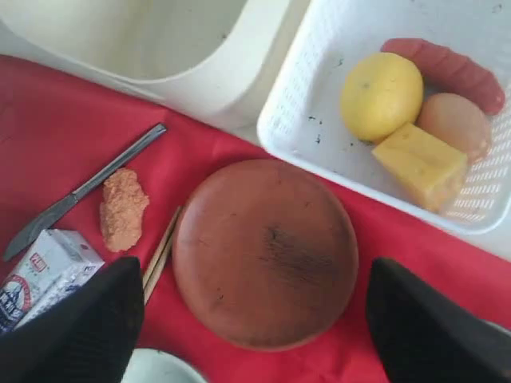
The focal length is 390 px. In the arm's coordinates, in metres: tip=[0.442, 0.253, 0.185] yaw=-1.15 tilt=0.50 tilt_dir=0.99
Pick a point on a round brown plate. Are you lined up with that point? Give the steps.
Round brown plate: pixel (264, 250)
Spot straight below the gripper: (321, 235)
Offset right in the picture ≈ -0.045 m
Offset up in the picture ≈ -0.015 m
Picture right, in the arm's axes = (cos(yaw), sin(yaw)) = (cos(-1.15), sin(-1.15)) = (0.408, -0.913)
Picture up, in the arm's axes = (-sin(yaw), cos(yaw)) = (0.913, 0.408)
Move = offset right × picture right + offset up × picture up = -0.045 × (0.408, -0.913) + (-0.015) × (0.913, 0.408) = (-0.032, 0.035) m
New position = tip + move = (0.442, 0.253) + (-0.032, 0.035) = (0.410, 0.288) m
Length of the move = √((-0.032)² + 0.035²) = 0.047 m
Lined up (within 0.02 m)? 0.047 ≥ 0.02, so no
